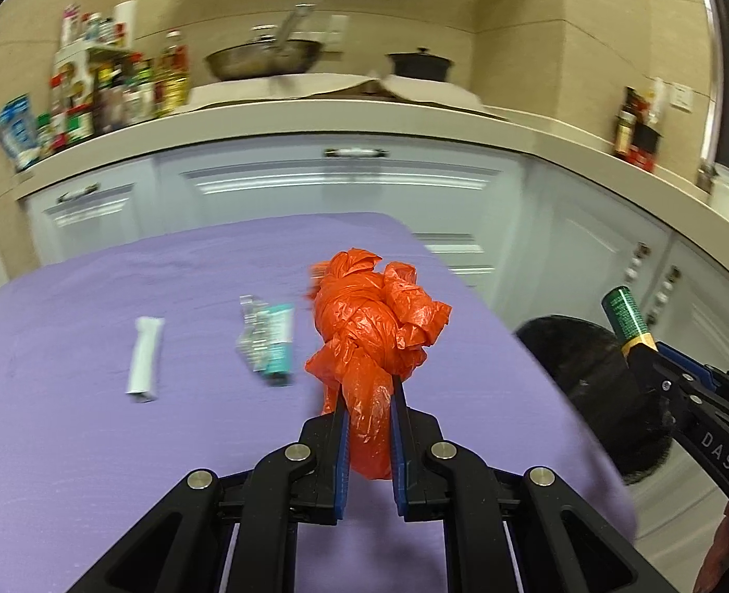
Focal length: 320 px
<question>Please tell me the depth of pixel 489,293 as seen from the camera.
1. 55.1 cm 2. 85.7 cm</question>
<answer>2.</answer>
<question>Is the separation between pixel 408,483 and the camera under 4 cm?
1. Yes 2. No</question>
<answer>2.</answer>
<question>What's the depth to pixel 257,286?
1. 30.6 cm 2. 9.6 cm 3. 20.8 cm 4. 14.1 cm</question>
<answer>1.</answer>
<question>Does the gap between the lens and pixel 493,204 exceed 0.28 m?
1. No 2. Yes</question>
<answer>2.</answer>
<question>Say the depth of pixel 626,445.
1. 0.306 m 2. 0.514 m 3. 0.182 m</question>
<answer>1.</answer>
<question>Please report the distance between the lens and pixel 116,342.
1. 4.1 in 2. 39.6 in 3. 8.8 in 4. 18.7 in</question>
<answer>3.</answer>
